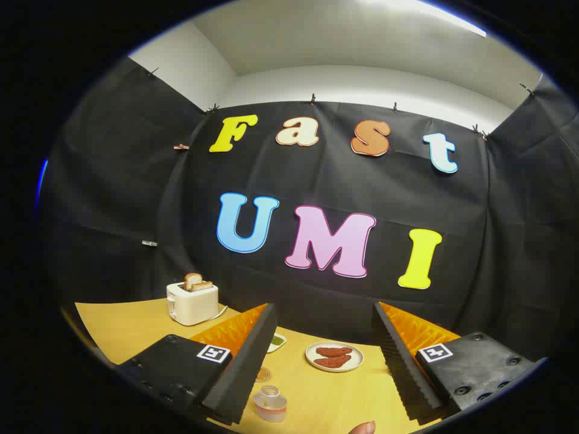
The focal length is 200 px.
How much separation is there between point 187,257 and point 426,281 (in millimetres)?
1247

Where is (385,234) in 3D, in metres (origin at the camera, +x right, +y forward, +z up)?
(0.386, 0.729, -0.082)

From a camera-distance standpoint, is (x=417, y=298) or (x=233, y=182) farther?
(x=233, y=182)

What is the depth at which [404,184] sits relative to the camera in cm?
75.6

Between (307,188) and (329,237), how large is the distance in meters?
0.271

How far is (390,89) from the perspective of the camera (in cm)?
94.1

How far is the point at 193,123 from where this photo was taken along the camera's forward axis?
4.118ft

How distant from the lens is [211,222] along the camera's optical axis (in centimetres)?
100.2

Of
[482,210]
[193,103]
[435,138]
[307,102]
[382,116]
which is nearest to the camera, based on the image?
[482,210]

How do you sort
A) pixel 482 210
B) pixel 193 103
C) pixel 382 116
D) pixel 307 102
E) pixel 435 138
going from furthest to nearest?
pixel 193 103
pixel 307 102
pixel 382 116
pixel 435 138
pixel 482 210

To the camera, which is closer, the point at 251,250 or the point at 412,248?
the point at 412,248

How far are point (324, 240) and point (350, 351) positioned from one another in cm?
51.8

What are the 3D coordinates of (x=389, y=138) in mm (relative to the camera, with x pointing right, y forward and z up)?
(478, 829, 467)

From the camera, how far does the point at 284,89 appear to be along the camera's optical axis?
1202mm

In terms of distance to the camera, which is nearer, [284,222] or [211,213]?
[284,222]

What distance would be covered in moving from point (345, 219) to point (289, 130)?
0.655 m

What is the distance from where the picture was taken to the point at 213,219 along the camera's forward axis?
1000 mm

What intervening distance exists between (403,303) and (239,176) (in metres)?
1.050

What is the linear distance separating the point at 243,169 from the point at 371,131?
0.710 m

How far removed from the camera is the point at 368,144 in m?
0.857

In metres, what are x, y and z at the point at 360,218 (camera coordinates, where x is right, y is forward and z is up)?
(0.292, 0.775, -0.006)

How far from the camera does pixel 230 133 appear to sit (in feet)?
3.775

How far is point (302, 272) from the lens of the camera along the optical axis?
2.598 ft
